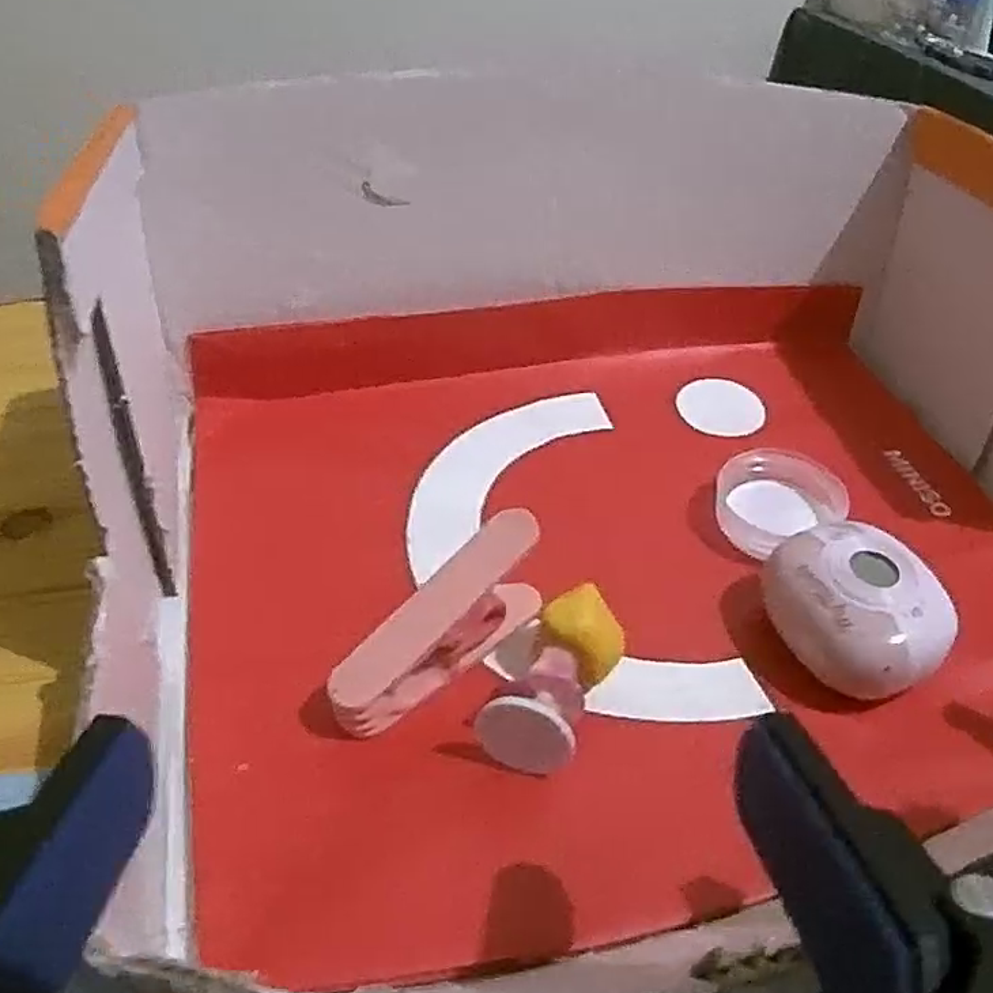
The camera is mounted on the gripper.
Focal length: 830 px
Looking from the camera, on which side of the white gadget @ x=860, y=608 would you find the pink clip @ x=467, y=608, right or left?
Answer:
left
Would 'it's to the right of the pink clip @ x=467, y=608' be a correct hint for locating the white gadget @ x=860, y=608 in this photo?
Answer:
yes
